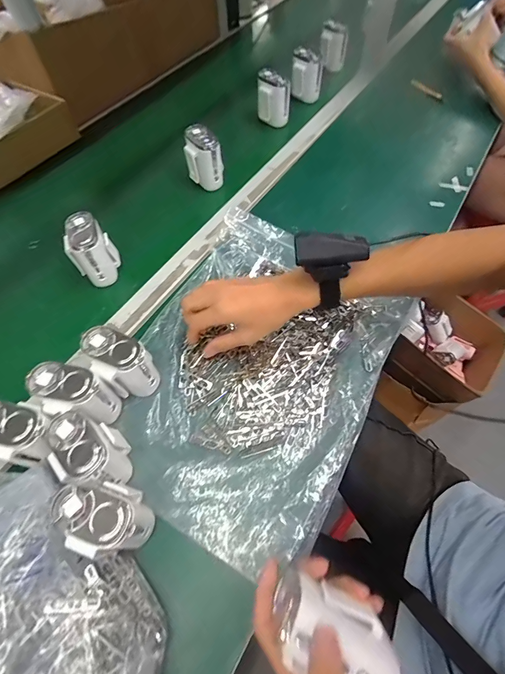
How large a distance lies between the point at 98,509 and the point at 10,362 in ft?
2.27

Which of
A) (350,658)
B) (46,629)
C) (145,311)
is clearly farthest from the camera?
(145,311)

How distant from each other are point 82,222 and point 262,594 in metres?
0.48

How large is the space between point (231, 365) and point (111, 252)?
0.803 ft

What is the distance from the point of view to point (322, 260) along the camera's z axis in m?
0.34

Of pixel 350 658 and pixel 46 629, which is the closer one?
pixel 350 658

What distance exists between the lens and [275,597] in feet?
0.92

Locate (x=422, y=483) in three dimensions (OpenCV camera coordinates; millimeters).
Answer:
(231, 199, 465)

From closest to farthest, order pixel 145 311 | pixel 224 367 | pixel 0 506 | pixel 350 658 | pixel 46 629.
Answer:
pixel 350 658 < pixel 46 629 < pixel 0 506 < pixel 224 367 < pixel 145 311

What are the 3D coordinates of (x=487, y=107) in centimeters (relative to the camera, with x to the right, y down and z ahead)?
(50.9, -49.6, 74.1)

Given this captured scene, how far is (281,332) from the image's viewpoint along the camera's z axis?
1.459 feet

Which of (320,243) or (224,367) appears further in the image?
(224,367)

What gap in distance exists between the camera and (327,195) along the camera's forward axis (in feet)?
2.76

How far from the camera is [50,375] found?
1.129 ft

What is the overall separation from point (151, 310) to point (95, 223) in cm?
14.0

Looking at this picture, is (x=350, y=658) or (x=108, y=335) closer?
(x=350, y=658)

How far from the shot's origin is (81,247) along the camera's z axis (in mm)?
450

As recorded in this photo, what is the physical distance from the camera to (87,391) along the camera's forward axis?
340mm

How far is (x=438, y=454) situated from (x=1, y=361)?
2.980 ft

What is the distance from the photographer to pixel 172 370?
1.389ft

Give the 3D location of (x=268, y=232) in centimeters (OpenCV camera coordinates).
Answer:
(2.3, -15.3, 50.1)

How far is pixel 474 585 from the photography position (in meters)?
0.36

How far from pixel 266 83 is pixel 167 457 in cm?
70.4
